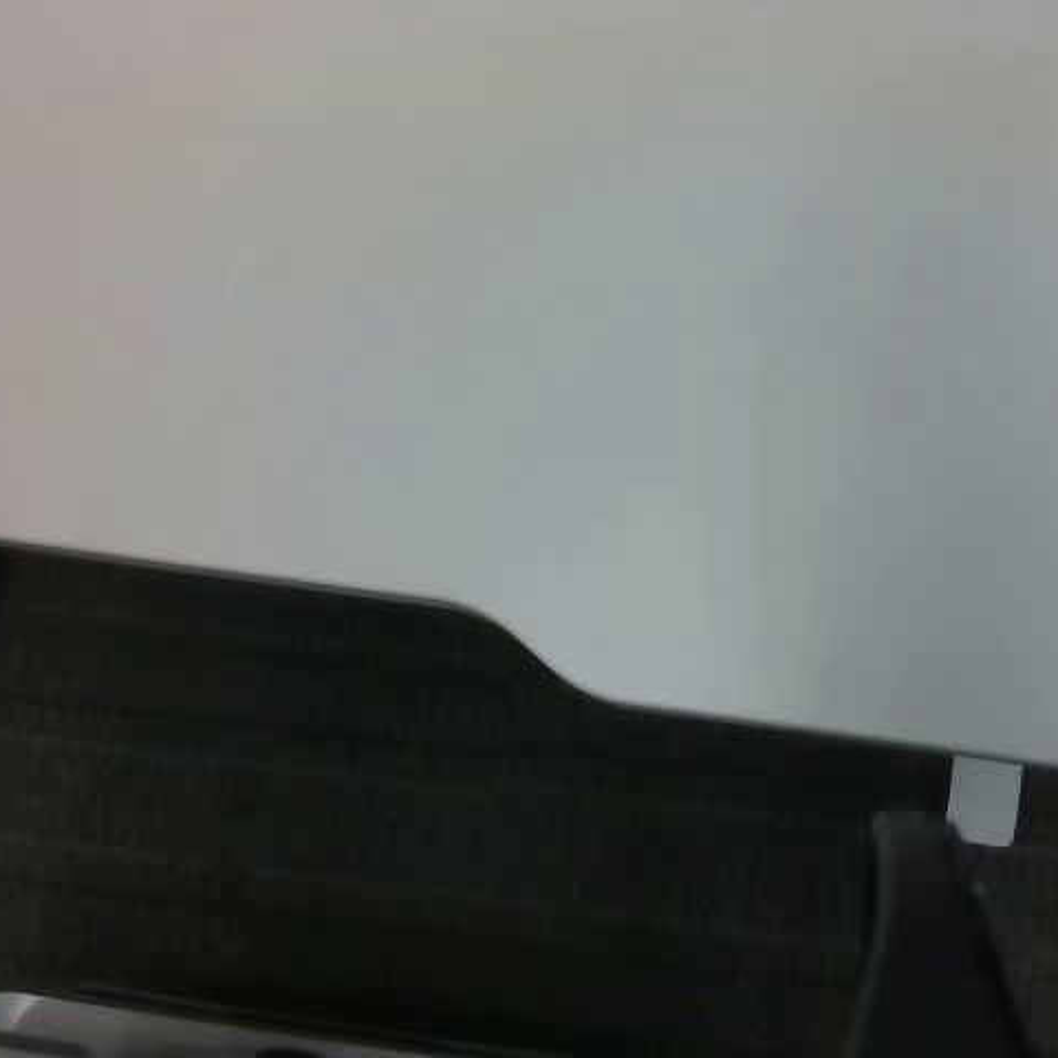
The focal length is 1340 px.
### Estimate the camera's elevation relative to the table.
43.2 centimeters

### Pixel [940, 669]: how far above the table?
0.0 centimeters

